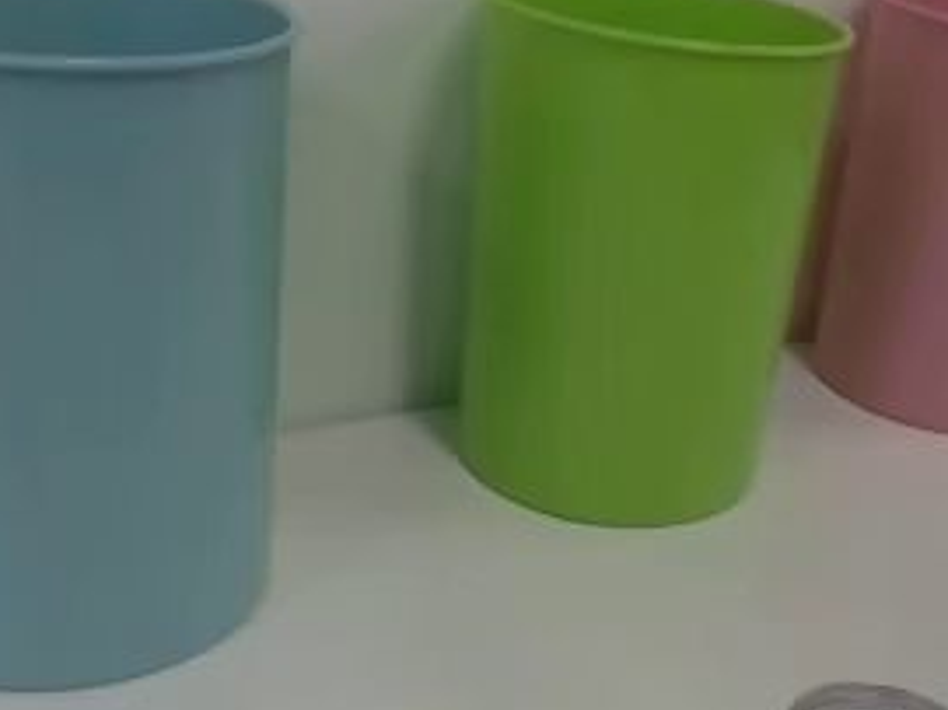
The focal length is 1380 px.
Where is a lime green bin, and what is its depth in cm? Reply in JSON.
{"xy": [645, 201], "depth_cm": 56.2}
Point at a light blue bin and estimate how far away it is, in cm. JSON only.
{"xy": [61, 253], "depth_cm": 40.6}
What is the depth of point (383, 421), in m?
0.696
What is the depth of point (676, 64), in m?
0.532
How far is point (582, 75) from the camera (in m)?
0.542
